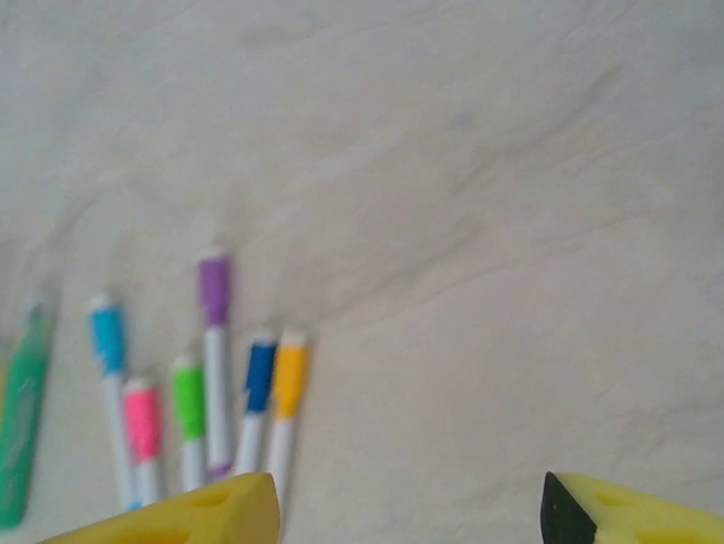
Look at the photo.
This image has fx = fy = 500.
Q1. Of the pink cap near (142, 419) and the orange-yellow cap near (291, 375), how many sit further left in the photo than the orange-yellow cap near (291, 375): none or one?
A1. One

Q2. A tray lid slides in from the camera's right side. Which is hidden last: the pink cap near (142, 419) or the orange-yellow cap near (291, 375)?
A2. The pink cap

Q3. If someone blew on the purple cap near (212, 288) from the side facing the middle of the photo, which way would it drift in the image, right or left?
A3. Left

Q4. Swinging the camera left or right: which one points it more at the green cap near (189, 398)?
A4. Left

Q5. A scanner reads this picture one horizontal line at a time, beginning with the bottom line. Which of the orange-yellow cap near (291, 375) or the purple cap near (212, 288) does it reach first?
A5. The orange-yellow cap

Q6. Suppose the purple cap near (212, 288) were carried across to the other side of the gripper. Would the gripper then be to the right of it, as the camera sees it?
A6. No

